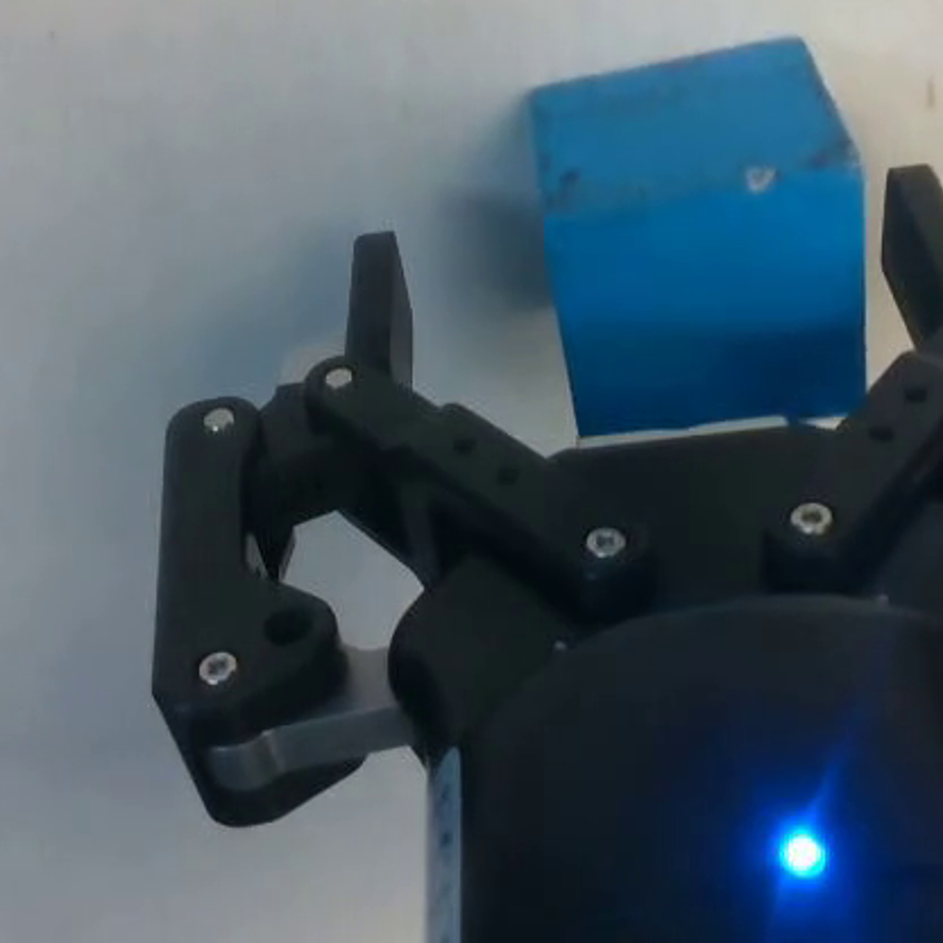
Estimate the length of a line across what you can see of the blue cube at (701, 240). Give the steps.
True size ≈ 5.0 cm
Opposite edges: (544, 259), (864, 221)
Size in the image = √((864 − 544)² + (259 − 221)²) = 322 px
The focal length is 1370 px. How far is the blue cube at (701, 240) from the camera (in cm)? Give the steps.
Depth = focal length × true size ÷ size in the image = 1370 × 5.0 ÷ 322 = 21.3 cm
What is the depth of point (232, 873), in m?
0.409
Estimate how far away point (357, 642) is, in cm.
34.7
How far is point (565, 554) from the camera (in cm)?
13.7
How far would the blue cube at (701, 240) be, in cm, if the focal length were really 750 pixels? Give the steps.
Depth = focal length × true size ÷ size in the image = 750 × 5.0 ÷ 322 = 11.6 cm
